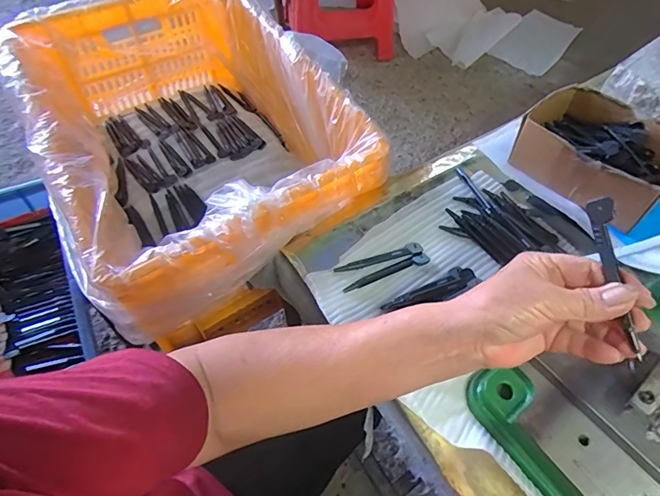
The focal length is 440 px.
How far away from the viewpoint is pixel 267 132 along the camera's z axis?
0.759 m

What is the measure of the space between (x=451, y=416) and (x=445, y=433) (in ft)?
0.057

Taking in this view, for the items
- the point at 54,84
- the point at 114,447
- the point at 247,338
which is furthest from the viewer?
the point at 54,84

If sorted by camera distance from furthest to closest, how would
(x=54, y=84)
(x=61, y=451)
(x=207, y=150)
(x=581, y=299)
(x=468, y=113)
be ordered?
(x=468, y=113) > (x=207, y=150) > (x=54, y=84) > (x=581, y=299) > (x=61, y=451)

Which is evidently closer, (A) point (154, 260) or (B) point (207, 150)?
(A) point (154, 260)

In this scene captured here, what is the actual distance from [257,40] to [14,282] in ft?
1.647

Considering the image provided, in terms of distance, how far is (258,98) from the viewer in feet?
2.565

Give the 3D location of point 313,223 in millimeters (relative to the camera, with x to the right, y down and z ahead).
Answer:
(-18, -28, 499)

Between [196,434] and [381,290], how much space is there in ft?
0.710

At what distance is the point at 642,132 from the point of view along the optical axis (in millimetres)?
485

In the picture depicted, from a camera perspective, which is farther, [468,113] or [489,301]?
[468,113]

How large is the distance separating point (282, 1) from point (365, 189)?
1.247 m

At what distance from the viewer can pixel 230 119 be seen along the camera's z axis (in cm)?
76.3

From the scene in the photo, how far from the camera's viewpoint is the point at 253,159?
71.8 centimetres

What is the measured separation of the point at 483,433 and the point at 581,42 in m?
1.651

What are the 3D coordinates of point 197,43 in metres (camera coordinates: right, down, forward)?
(-0.231, -0.356, 0.753)

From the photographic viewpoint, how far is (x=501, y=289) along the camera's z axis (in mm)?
283

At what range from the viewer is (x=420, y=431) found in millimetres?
367

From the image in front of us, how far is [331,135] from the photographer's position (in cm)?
56.7

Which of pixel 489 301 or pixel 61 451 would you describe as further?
pixel 489 301

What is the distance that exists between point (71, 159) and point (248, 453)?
372 mm

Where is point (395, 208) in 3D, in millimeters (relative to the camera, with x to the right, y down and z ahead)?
(76, -46, 501)

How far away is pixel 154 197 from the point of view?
2.189ft
